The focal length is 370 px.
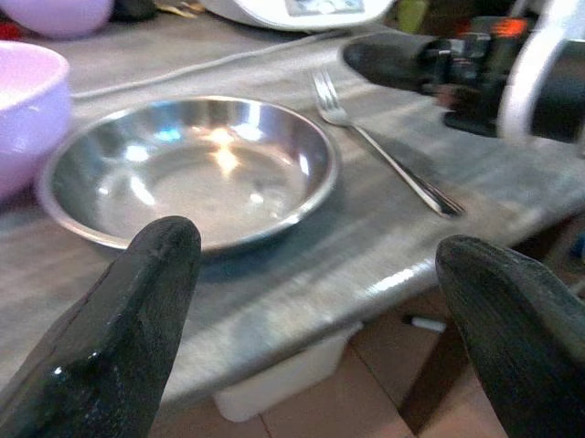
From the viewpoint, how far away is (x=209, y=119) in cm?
26.1

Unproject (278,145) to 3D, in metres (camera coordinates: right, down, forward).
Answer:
(-0.012, -0.051, 0.255)

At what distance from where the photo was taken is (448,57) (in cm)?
20.0

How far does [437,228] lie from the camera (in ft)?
0.704

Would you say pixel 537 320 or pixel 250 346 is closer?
pixel 537 320

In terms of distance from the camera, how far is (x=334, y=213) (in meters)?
0.222

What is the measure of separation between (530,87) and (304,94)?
0.219 metres

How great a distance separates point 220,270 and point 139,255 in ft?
0.368

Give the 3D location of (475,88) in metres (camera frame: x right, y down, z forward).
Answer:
(0.093, -0.068, 0.193)

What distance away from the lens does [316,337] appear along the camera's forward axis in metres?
0.166

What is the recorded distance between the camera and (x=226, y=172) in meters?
0.246

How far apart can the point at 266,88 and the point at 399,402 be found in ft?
2.560

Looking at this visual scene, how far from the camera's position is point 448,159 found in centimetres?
27.0

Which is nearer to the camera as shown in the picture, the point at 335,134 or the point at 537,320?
the point at 537,320

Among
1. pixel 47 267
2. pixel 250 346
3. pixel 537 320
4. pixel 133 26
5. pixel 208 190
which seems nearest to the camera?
pixel 537 320

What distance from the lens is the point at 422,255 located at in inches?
7.82

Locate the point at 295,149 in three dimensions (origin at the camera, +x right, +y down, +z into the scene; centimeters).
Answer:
(-0.1, -4.7, 24.9)

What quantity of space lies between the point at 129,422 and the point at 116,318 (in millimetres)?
19

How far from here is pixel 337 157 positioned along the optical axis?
220 mm

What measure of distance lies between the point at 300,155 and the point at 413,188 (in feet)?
0.251

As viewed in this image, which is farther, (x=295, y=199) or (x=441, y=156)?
(x=441, y=156)

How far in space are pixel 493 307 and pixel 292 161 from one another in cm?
18.5

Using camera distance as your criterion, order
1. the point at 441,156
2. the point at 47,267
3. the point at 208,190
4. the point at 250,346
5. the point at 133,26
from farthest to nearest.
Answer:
1. the point at 133,26
2. the point at 441,156
3. the point at 208,190
4. the point at 47,267
5. the point at 250,346
